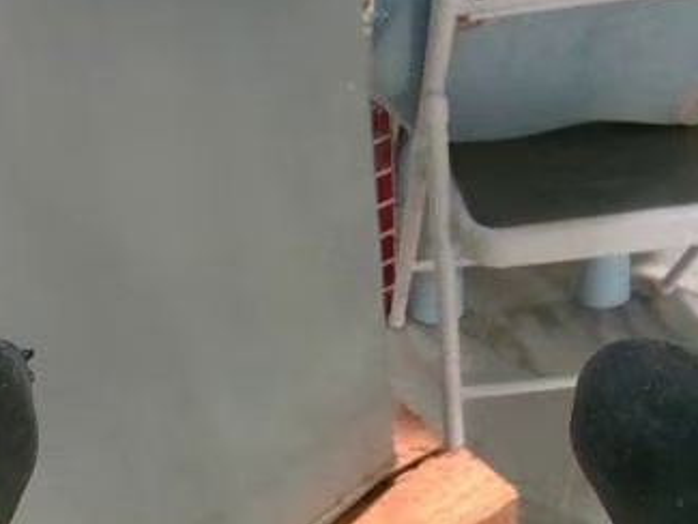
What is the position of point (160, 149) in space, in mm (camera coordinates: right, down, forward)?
(-110, -65, 508)

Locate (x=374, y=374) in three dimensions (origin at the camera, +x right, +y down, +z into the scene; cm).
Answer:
(2.1, 9.7, 74.8)

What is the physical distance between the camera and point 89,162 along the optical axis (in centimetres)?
47.6

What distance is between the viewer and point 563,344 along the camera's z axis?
126.1 cm

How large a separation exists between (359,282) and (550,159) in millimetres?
308

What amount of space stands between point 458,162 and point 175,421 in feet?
1.443

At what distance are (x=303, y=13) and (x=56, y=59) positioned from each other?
16.9cm

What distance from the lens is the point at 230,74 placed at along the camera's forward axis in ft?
1.728

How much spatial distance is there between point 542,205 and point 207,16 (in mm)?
448

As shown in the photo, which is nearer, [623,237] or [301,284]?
[301,284]

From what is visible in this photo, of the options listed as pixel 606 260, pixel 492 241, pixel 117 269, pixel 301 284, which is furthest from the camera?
pixel 606 260

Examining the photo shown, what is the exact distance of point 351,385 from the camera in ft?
2.396

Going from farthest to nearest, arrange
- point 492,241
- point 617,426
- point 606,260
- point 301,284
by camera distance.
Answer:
point 606,260, point 492,241, point 301,284, point 617,426

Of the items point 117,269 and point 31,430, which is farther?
point 117,269

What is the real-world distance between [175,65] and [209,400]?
23.6 centimetres

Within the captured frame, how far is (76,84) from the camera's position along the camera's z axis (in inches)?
17.92

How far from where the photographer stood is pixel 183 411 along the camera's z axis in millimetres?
591

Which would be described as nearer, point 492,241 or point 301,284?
point 301,284

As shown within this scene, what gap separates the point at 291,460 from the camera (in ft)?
2.315

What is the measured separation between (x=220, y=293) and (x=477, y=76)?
381mm

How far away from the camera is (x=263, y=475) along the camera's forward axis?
2.251 feet

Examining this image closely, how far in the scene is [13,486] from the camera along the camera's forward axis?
0.092m

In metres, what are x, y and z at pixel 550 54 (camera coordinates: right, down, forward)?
(0.180, -0.185, 0.830)
